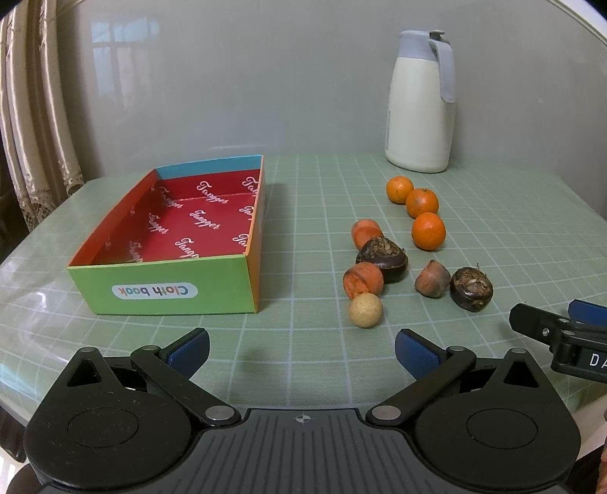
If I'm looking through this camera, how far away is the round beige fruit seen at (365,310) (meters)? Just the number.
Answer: 0.192
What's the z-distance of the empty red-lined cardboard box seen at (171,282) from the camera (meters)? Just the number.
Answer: 0.191
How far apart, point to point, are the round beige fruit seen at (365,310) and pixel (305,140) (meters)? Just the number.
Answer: 0.470
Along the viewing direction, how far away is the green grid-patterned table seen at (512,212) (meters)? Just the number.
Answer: 0.354
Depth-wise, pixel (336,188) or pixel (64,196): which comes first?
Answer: pixel (336,188)
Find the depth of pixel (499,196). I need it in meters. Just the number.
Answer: 0.400
